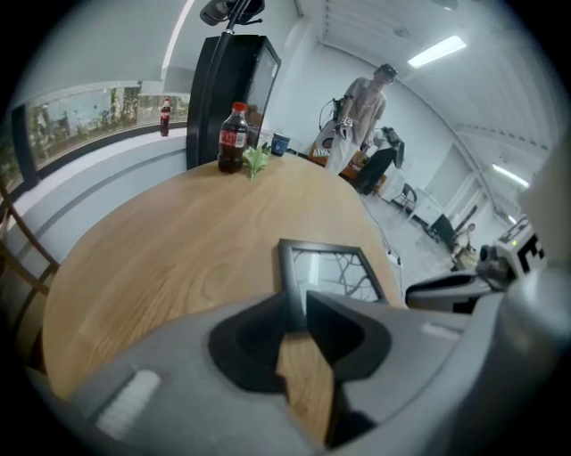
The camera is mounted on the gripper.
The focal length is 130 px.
<question>Range to the spot at (x=308, y=165)?</question>
<answer>roughly 23.7 inches</answer>
<question>How far is the spot at (x=311, y=127) from where the picture was taken?</question>
<answer>roughly 95.3 inches</answer>
<question>Is it more than 70 inches from the camera to the spot at (x=190, y=160)? Write 1 for yes and 0 for no.</question>
<answer>0</answer>
<question>Is the spot at (x=218, y=107) or the spot at (x=312, y=188) the nearer one?</question>
<answer>the spot at (x=312, y=188)</answer>
<question>distance from camera to the spot at (x=302, y=166)?</question>
<answer>roughly 21.7 inches</answer>
<question>What's the depth of the spot at (x=265, y=195) in this frame?</question>
<answer>roughly 10.3 inches</answer>
